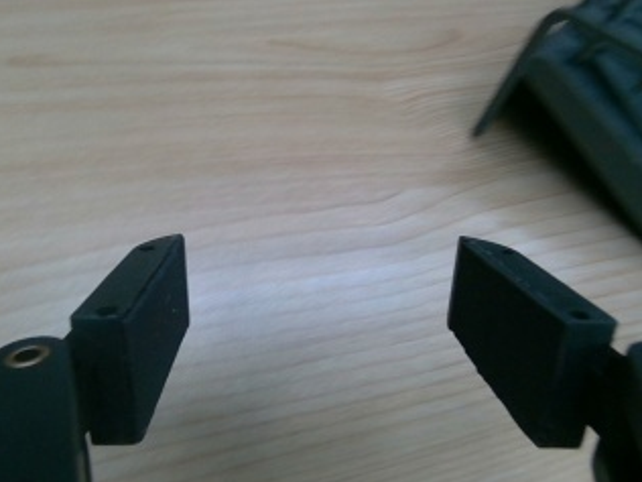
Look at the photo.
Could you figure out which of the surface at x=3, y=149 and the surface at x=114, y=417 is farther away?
the surface at x=3, y=149
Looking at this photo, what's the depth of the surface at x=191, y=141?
17.5cm
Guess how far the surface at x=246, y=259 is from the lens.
15.5cm
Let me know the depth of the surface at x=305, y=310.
14.9cm
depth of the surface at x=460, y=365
14.9cm
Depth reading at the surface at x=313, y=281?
15.5cm
